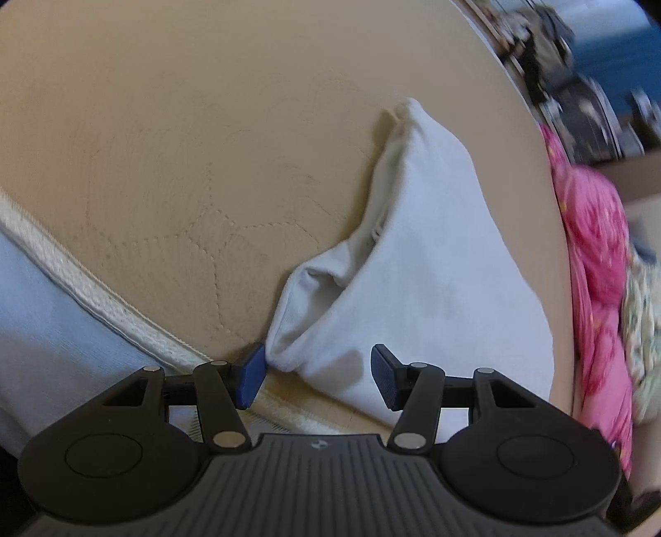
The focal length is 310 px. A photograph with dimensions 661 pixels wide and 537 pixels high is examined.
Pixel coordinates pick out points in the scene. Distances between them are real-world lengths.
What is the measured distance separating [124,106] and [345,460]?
20.9 centimetres

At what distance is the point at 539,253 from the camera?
0.61 m

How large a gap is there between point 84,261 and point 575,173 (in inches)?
64.43

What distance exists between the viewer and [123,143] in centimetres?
13.9

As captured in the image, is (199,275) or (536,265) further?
(536,265)

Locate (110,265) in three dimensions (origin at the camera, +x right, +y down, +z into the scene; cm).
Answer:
(-10.9, -0.4, 12.8)

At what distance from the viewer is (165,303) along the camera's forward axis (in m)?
0.14

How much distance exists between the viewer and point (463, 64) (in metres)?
0.58

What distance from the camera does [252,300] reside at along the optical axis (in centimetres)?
17.4

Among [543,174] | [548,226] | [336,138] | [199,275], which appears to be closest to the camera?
[199,275]

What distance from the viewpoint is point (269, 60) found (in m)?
0.21

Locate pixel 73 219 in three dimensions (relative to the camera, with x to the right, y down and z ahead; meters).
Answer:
(-0.131, -0.028, 0.118)

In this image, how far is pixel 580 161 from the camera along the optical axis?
66.74 inches

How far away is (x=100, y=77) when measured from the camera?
12.8 centimetres

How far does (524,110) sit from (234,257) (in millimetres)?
1479

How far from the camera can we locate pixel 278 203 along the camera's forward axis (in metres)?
0.20

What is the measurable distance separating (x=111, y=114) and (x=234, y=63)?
0.11m

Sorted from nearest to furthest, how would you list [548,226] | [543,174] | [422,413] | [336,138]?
[422,413] → [336,138] → [548,226] → [543,174]

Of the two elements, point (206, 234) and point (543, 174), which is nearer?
point (206, 234)

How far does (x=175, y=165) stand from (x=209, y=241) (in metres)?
0.05

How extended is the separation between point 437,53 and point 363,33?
267 mm

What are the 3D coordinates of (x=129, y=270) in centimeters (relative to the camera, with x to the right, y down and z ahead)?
(-10.0, -0.1, 13.4)

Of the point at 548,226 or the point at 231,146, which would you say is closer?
the point at 231,146
